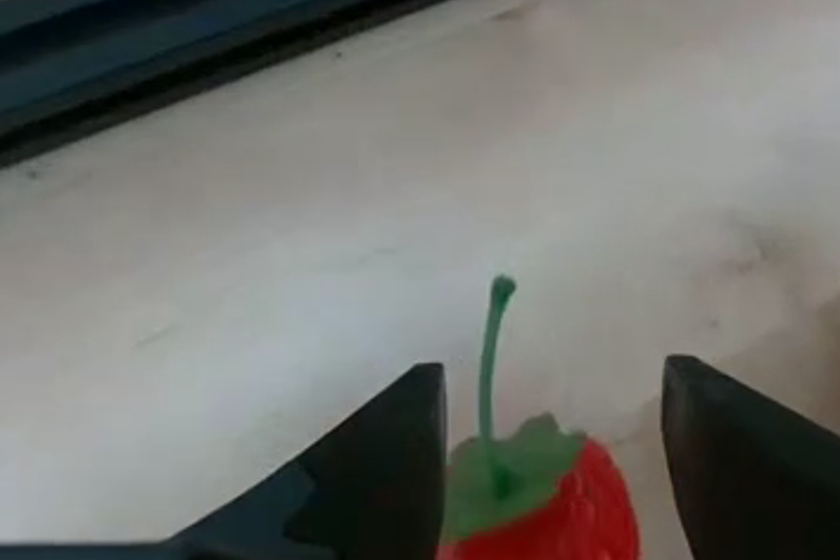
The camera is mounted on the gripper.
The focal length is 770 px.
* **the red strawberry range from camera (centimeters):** 12.6
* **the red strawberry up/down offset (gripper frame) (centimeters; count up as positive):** -3.4
